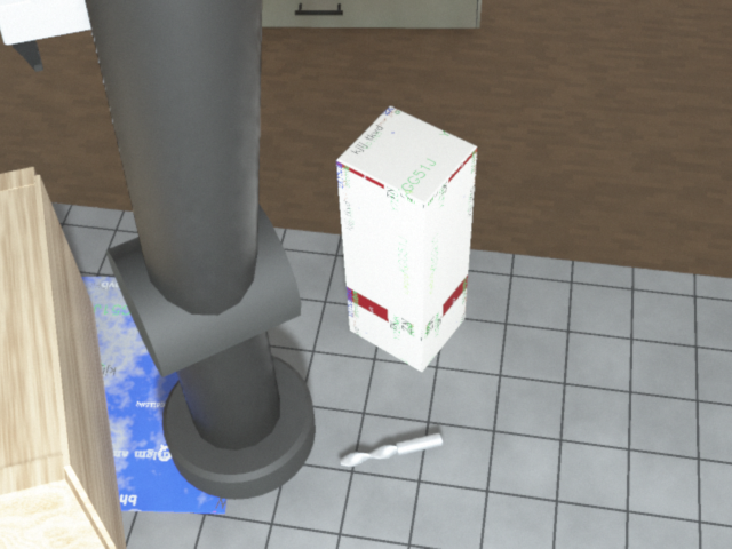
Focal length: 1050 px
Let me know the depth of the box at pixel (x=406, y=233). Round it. 28 inches
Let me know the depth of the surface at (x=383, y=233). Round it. 28 inches
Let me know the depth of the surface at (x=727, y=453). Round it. 30 inches
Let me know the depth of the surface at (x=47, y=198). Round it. 30 inches
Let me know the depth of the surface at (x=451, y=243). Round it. 29 inches
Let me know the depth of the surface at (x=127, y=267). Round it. 24 inches
